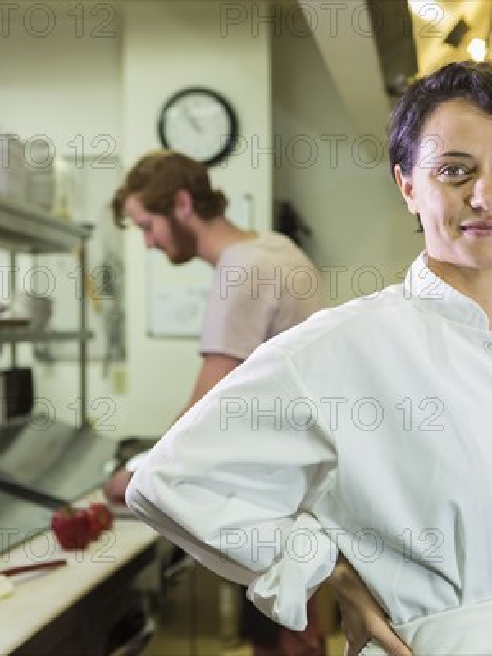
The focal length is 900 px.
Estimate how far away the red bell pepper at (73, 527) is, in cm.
203.5
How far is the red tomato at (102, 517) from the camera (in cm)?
217.2
